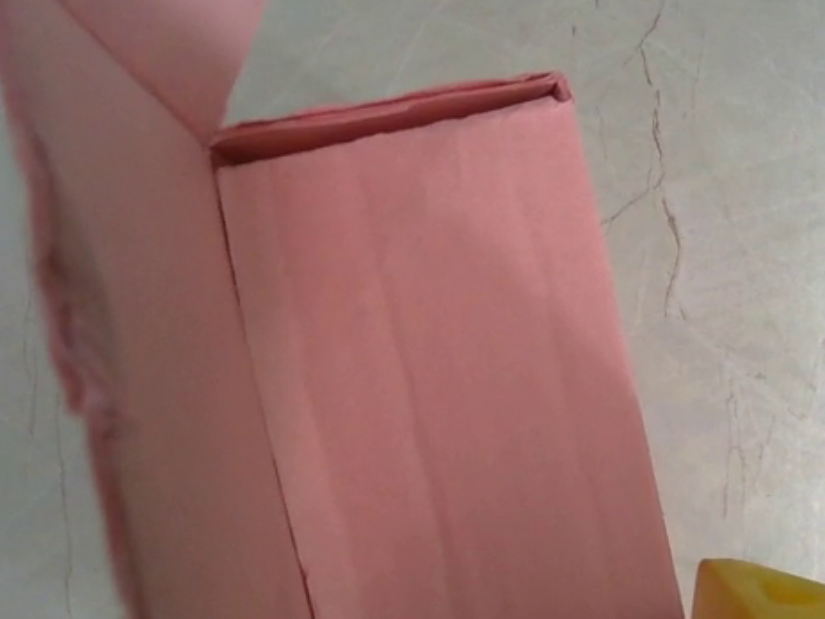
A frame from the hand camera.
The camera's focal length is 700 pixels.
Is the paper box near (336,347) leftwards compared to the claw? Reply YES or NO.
YES
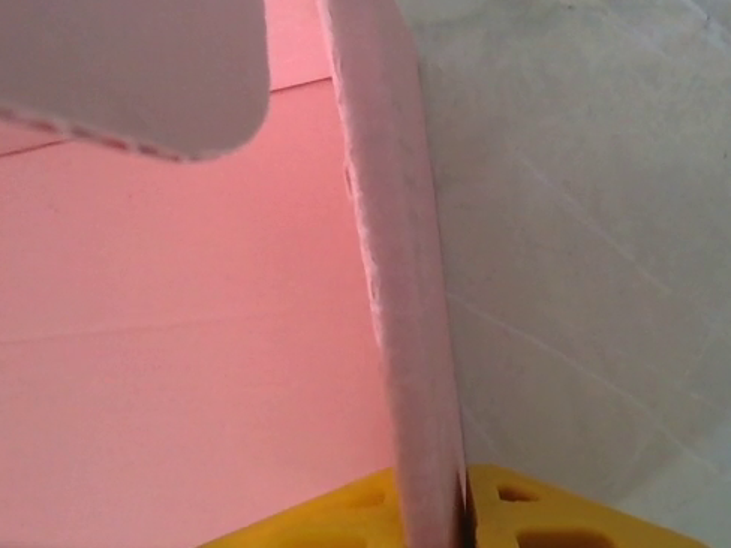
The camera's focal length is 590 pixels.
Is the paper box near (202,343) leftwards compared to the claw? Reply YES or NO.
YES
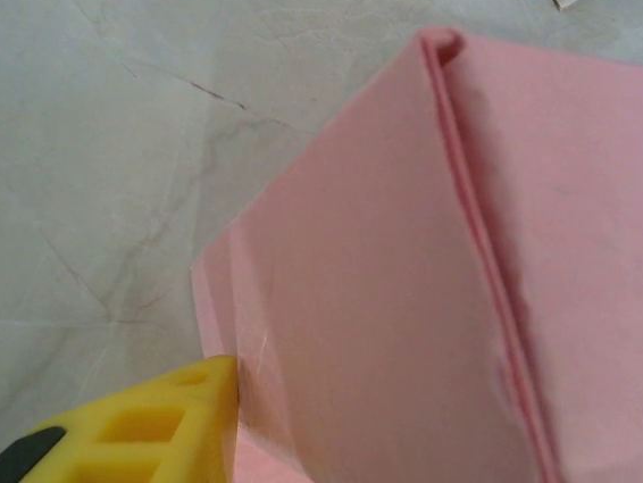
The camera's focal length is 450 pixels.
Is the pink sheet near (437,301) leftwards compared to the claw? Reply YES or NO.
NO
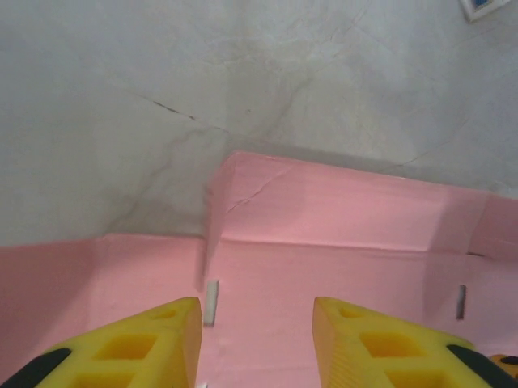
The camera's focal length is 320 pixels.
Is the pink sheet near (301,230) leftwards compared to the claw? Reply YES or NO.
NO
